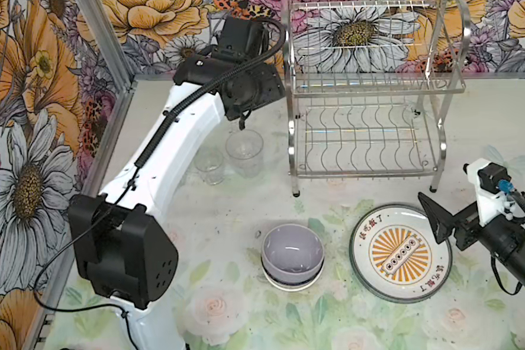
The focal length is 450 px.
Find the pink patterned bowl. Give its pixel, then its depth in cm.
(301, 286), 81.2 cm
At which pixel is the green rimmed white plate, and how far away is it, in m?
(431, 292), 0.837 m
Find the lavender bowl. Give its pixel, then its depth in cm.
(292, 253), 86.6 cm
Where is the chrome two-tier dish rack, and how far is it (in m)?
(377, 78), 1.297 m
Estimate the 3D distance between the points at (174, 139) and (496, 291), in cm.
68.3
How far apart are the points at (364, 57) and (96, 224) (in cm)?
87.1
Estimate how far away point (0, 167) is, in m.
0.795
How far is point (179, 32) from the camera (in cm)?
117.5
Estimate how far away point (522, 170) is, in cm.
105.3
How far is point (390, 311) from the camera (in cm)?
84.7
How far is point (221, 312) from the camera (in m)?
0.845
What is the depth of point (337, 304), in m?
0.850
